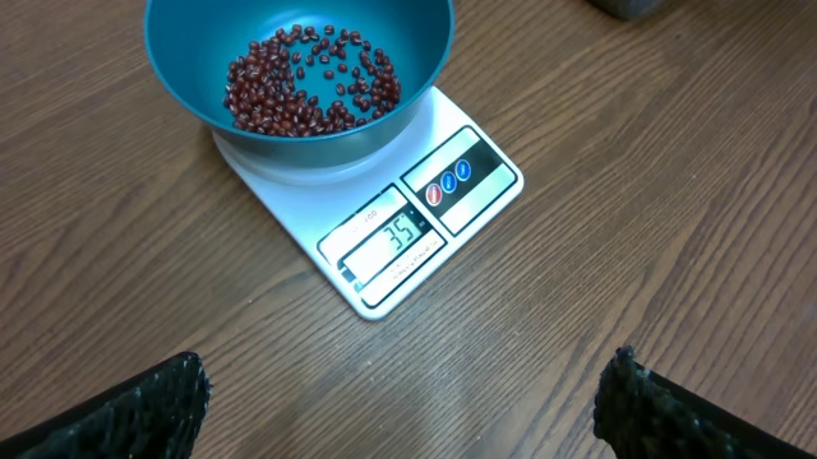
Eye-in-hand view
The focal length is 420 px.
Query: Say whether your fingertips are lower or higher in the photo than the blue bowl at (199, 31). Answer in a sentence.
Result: In the photo, the fingertips appear lower than the blue bowl at (199, 31).
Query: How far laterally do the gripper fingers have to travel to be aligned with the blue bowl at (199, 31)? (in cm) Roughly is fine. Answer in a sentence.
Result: The horizontal offset in the image from the tool tip to the blue bowl is 13 centimeters to the left.
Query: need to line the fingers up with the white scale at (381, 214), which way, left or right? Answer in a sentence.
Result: To center on the white scale, the arm must translate left.
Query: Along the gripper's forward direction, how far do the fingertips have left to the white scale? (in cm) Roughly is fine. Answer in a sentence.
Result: The axial distance from the jaws to the white scale is 18 centimeters.
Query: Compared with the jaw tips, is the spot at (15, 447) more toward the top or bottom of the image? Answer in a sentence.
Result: The spot at (15, 447) is nearer the bottom of the image than the jaw tips.
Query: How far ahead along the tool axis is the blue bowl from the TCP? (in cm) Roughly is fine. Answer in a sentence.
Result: To be level with the blue bowl, the gripper must still advance 21 centimeters.
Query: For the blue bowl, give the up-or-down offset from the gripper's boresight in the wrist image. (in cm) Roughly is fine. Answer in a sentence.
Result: In the wrist view, the vertical jog that puts the tool tip in line with the blue bowl is 7 centimeters up.
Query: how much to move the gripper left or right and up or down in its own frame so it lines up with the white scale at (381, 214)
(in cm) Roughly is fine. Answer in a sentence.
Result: It's 2 centimeters to the left and 4 centimeters down in the gripper's frame.
